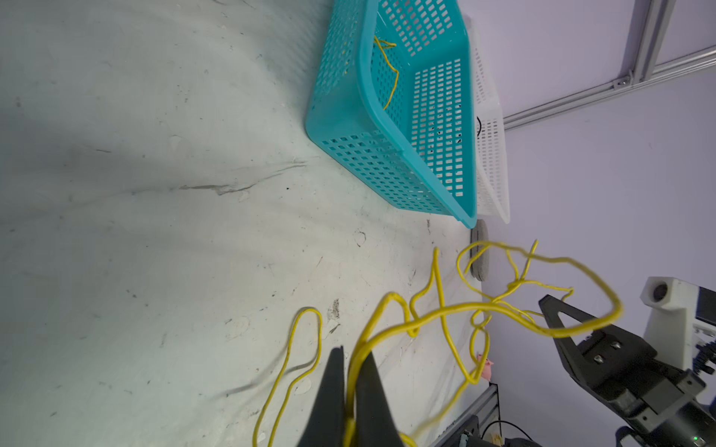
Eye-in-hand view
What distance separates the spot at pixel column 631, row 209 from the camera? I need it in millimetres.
598 mm
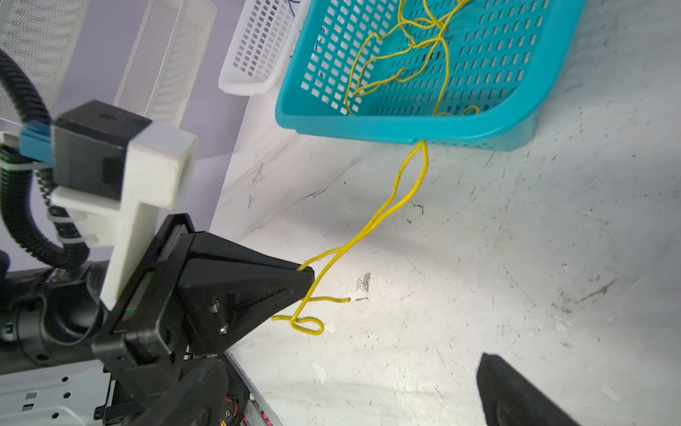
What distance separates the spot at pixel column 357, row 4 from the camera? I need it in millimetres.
322 mm
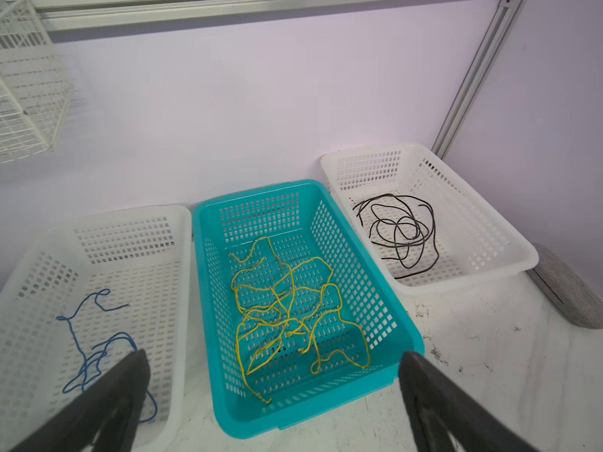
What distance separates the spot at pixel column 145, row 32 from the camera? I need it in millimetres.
312 mm
